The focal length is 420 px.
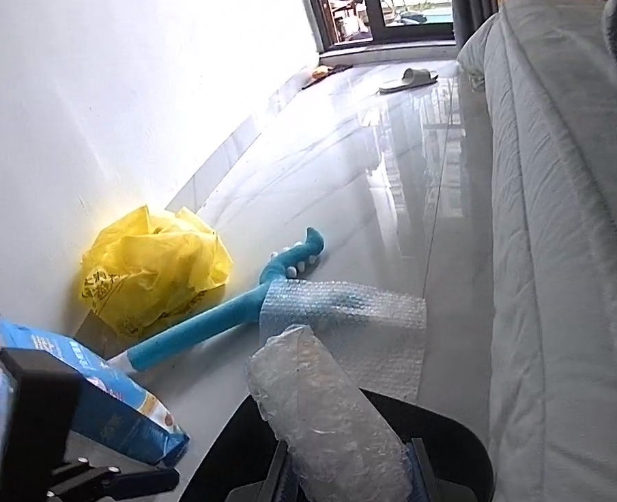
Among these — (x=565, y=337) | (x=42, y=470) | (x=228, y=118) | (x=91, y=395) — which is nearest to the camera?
(x=42, y=470)

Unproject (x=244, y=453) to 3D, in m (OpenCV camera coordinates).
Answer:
(-0.060, 0.173, 0.333)

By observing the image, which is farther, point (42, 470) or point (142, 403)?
point (142, 403)

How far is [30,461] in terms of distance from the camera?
12.3 cm

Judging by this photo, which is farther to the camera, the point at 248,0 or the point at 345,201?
the point at 248,0

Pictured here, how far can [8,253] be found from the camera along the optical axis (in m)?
0.688

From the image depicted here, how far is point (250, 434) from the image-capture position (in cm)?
33.8

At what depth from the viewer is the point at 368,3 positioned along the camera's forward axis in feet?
6.333

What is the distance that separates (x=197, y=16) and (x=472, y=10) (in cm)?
107.7

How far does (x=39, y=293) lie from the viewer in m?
0.754

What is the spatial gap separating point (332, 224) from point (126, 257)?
0.473 metres

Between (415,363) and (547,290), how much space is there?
450 mm

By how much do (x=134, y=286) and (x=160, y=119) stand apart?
21.25 inches

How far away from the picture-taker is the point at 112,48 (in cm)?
91.4

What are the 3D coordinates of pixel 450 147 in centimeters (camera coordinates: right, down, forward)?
(39.4, -30.8, 113.1)

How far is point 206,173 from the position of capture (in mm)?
1289

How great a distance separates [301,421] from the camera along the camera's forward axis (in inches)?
4.00

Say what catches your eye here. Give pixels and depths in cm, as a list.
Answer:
- bubble-wrap roll (331, 427): 9.9 cm
